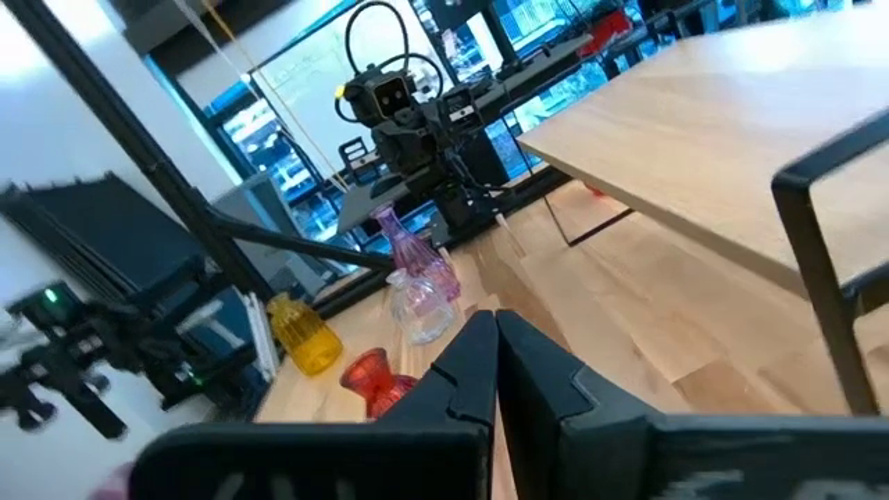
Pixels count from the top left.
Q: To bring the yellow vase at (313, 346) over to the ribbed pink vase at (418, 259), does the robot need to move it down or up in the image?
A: up
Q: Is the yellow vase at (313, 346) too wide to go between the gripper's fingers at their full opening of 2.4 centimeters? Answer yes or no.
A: Yes.
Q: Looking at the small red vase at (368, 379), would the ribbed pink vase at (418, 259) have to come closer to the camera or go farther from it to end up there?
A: closer
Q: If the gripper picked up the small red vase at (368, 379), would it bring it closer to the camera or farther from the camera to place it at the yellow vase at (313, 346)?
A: farther
